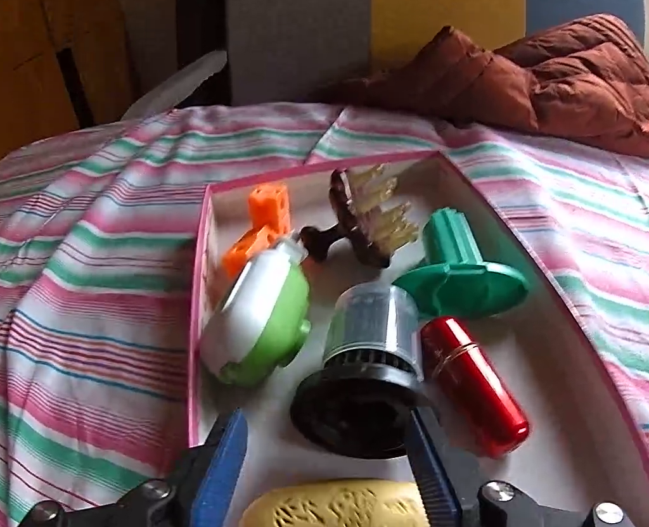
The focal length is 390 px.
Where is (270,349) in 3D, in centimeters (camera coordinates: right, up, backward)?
(-2.3, -3.6, -15.9)

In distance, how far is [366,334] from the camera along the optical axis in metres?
0.148

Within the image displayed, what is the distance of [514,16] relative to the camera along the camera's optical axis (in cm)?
72.5

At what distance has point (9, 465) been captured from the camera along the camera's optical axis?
0.471 feet

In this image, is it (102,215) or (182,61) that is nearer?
(102,215)

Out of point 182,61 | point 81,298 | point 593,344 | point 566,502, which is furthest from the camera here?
point 182,61

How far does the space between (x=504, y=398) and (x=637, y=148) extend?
47.2 cm

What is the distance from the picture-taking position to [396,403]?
12.8 cm

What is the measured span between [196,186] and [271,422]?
0.815 ft

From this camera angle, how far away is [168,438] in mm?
170

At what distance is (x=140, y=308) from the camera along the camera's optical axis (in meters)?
0.242

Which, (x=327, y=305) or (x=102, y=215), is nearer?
(x=327, y=305)

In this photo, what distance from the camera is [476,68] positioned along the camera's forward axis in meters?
0.365

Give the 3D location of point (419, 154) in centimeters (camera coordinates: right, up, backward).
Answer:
(7.5, 8.9, -29.9)

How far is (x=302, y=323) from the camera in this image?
17.7cm

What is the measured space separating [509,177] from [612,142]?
23.1cm

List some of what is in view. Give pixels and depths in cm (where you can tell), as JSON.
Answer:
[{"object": "glossy red cylinder", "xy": [474, 386], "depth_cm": 15.0}, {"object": "pink-rimmed tray", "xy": [550, 275]}, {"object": "rumpled rust-brown quilt", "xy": [550, 79]}, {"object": "fluted stem", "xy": [458, 269], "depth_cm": 18.9}, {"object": "green-and-white rounded case", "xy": [258, 323], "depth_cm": 15.8}]

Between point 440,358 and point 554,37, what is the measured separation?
0.699 meters
